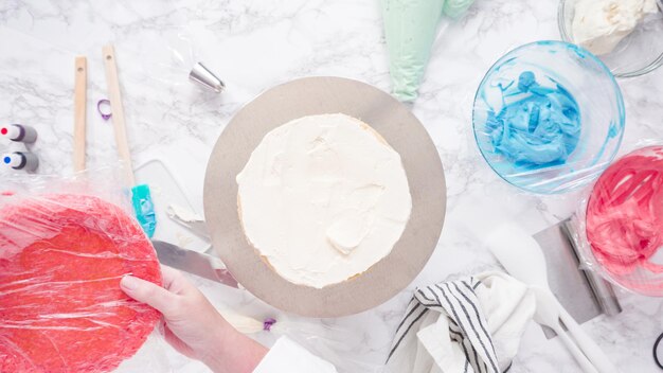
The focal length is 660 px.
[request] Estimate the distance between the camera and the round gray cake board. I need it in inches. Round it. Write numbers in words.
[reply] thirty-two inches
[request] the depth at the glass bowl with blue frosting seen at <549, 117>? I need it in inches. Round it. Write numbers in words.
[reply] thirty-four inches
[request] Estimate how far the point at <169, 201> lies from the round gray cake board seen at <397, 139> in the physical scene. I need it in inches. Round it. Write numbers in words.
[reply] thirteen inches
